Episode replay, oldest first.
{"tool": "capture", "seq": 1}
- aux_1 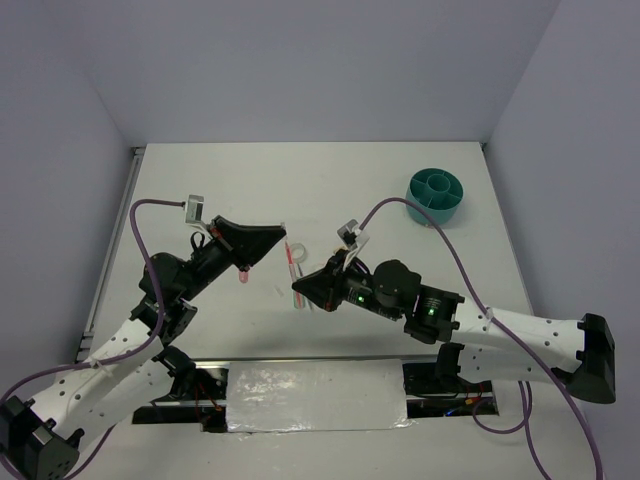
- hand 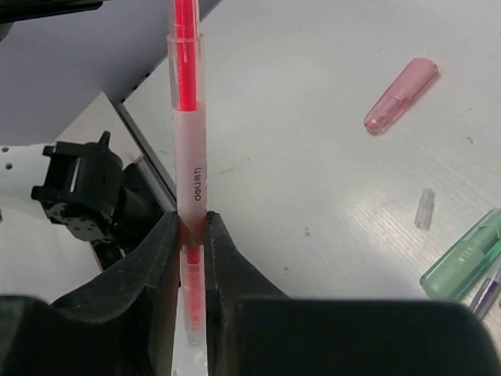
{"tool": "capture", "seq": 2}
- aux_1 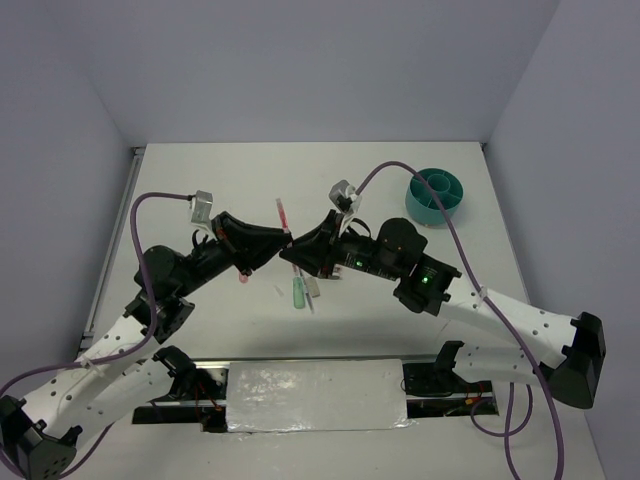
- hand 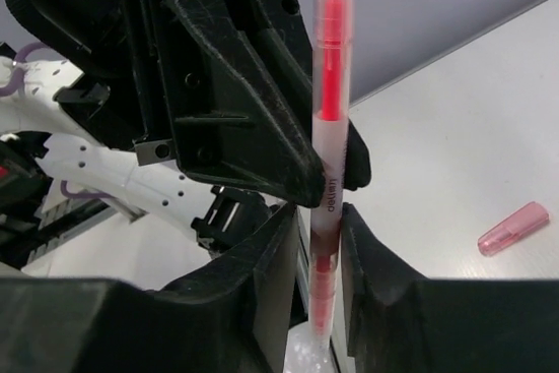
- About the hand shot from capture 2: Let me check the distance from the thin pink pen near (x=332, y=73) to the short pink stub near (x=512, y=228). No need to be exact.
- My estimate is 408mm.
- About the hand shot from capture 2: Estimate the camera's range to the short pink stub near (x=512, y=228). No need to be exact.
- Roughly 446mm from the viewpoint.
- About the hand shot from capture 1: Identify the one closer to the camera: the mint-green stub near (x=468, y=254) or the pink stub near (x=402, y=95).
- The nearer one is the mint-green stub.
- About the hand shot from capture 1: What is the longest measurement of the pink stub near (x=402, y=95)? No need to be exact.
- It's 87mm long.
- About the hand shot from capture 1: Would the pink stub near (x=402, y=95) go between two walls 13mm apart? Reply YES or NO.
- NO
